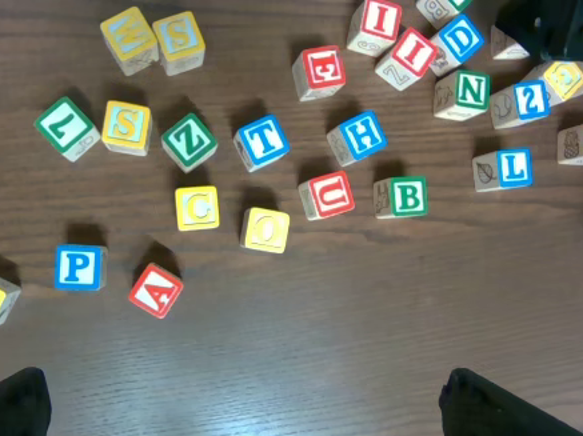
### Say whether the arm needs to shift left or right to align with the yellow block @ (x=199, y=218).
left

### How much more must the gripper move forward for its fingers to be level with the yellow block @ (x=199, y=218)? Measure in cm. Just the number.
21.7

